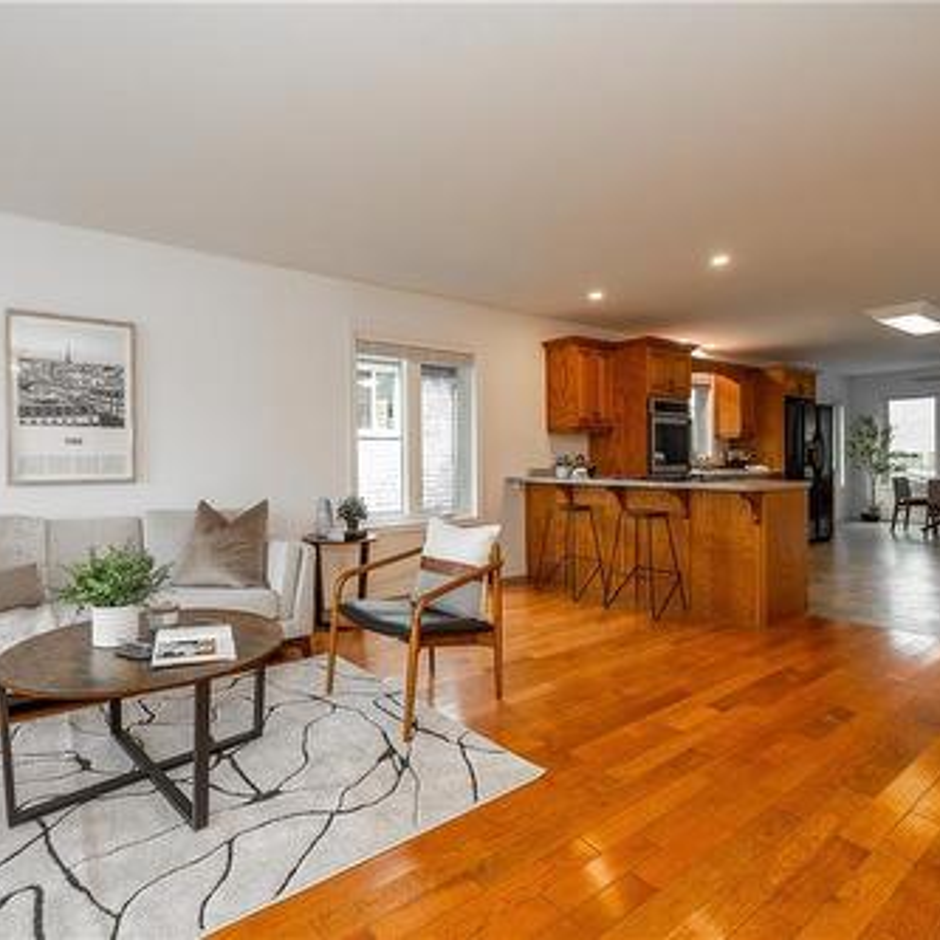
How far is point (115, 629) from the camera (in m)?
2.182
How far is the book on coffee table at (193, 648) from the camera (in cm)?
209.1
